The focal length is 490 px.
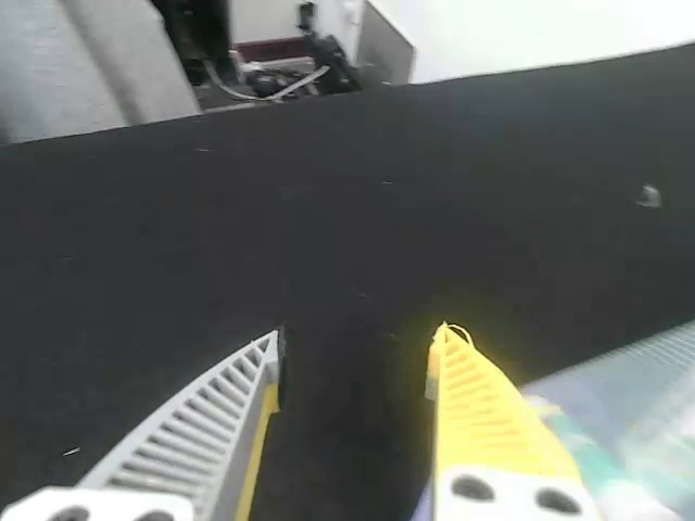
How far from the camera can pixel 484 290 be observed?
0.977 feet

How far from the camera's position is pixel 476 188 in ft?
1.14

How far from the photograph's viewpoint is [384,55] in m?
1.25

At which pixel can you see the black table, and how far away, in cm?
(327,195), 33.4 cm

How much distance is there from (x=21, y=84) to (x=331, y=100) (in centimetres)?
31.1

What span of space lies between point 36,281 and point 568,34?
2.654 ft

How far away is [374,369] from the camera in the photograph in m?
0.26

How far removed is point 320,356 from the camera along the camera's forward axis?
264 millimetres

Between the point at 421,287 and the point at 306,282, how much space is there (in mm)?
69

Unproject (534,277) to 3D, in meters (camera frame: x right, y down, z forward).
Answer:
(0.124, 0.015, 0.306)

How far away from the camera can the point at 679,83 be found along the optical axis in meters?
0.45

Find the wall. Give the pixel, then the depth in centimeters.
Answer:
(544,28), 80.9 centimeters

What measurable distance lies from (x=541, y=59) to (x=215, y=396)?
89.0 cm

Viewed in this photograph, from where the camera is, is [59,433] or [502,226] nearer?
[59,433]

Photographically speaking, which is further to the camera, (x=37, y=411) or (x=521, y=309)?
(x=521, y=309)

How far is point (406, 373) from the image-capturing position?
0.859ft

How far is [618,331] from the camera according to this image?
0.939 feet

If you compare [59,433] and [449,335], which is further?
[59,433]

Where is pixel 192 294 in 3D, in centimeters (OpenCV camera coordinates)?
(-8.0, 2.3, 27.9)
